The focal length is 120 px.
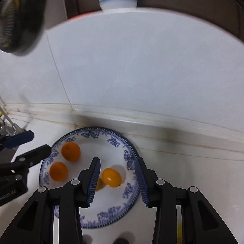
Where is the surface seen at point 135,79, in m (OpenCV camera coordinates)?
(0.022, -0.068, 0.177)

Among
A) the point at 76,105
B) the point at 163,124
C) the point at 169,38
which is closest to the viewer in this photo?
the point at 169,38

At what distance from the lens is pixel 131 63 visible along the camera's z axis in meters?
0.157

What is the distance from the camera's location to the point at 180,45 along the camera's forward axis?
0.116 metres

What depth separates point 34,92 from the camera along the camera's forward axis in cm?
25.1

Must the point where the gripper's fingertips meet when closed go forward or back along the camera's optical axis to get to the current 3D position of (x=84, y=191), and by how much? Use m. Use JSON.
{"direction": "back", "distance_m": 0.061}

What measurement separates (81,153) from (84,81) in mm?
146

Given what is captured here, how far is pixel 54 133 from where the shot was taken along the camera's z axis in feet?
0.907

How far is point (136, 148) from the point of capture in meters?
0.220

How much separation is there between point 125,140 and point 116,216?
0.482 ft

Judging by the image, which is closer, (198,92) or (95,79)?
(198,92)

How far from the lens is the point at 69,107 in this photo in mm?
264

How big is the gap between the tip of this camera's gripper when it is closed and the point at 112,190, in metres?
0.091

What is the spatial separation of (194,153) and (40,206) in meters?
0.278

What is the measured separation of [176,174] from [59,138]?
28.9 cm

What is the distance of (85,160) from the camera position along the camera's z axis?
0.219 metres

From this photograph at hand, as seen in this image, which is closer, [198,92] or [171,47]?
[171,47]

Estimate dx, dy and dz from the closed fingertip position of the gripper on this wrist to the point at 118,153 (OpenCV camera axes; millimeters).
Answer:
(-3, 19, 97)

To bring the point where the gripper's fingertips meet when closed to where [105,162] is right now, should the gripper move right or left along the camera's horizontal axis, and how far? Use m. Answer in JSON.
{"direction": "left", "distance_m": 0.028}

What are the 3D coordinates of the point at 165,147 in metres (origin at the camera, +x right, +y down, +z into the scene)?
(0.095, 0.055, 0.233)

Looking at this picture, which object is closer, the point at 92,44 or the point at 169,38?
the point at 169,38

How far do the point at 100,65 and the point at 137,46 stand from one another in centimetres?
6.7

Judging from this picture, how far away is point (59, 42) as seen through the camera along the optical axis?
0.141 metres

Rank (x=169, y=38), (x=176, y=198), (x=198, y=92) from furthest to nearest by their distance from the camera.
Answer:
(x=198, y=92) > (x=169, y=38) > (x=176, y=198)

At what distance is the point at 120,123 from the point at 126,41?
0.159 metres

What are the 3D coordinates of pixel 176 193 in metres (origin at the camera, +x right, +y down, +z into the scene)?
(0.040, 0.051, 0.065)

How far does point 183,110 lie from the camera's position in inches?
7.59
